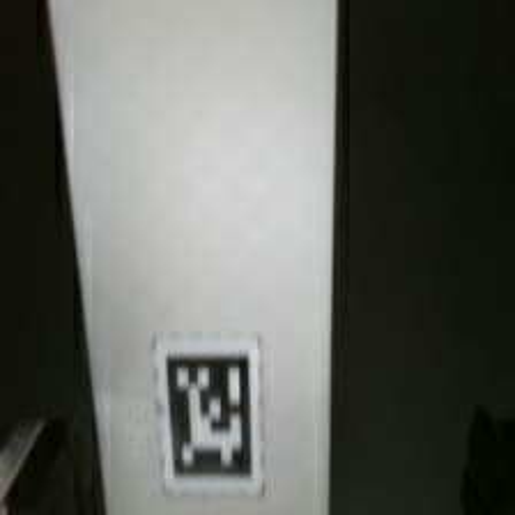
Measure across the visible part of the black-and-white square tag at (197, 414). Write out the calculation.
Real span ≈ 2.5 cm
Opposite edges: (159, 416), (258, 413)
Span in the image = √((258 − 159)² + (416 − 413)²) = 99 px
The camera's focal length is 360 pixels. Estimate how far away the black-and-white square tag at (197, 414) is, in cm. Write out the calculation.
Depth = focal length × real span ÷ span in the image = 360 × 2.5 ÷ 99 = 9.1 cm
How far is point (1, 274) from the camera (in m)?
0.120
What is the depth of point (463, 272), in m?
0.110
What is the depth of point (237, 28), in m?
0.073
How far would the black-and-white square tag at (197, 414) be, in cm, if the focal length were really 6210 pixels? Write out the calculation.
Depth = focal length × real span ÷ span in the image = 6210 × 2.5 ÷ 99 = 156.8 cm
